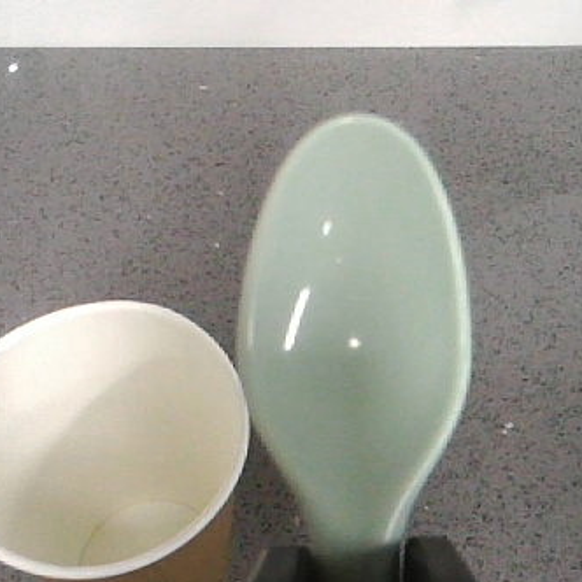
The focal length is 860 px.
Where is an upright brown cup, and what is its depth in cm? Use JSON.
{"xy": [93, 440], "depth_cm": 30.4}
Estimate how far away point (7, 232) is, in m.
0.44
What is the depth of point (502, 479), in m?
0.39
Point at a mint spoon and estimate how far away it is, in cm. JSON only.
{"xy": [356, 335], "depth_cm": 12.6}
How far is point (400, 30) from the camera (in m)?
0.53
